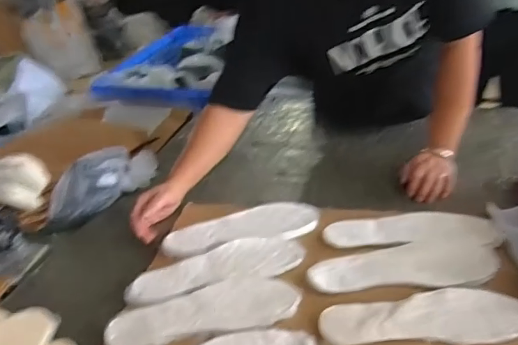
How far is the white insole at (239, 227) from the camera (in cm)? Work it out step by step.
Edges: (161, 243), (319, 215)
Physical span ~ 28.7 cm
Apparent span = sqrt((319 - 161)**2 + (243 - 215)**2) = 160 px
Focal length ~ 470 px
Distance = focal length * physical span / apparent span = 470 * 28.7 / 160 = 84.3 cm
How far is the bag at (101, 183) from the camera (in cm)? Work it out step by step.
Edges: (46, 226), (157, 160)
Physical span ~ 27.7 cm
Apparent span = sqrt((157 - 46)**2 + (226 - 160)**2) = 129 px
Distance = focal length * physical span / apparent span = 470 * 27.7 / 129 = 100.9 cm
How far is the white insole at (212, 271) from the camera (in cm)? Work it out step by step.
Edges: (125, 289), (304, 249)
Physical span ~ 30.4 cm
Apparent span = sqrt((304 - 125)**2 + (289 - 249)**2) = 183 px
Distance = focal length * physical span / apparent span = 470 * 30.4 / 183 = 78.1 cm
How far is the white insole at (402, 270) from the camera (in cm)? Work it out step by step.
Edges: (307, 271), (499, 260)
Physical span ~ 30.0 cm
Apparent span = sqrt((499 - 307)**2 + (271 - 260)**2) = 192 px
Distance = focal length * physical span / apparent span = 470 * 30.0 / 192 = 73.4 cm
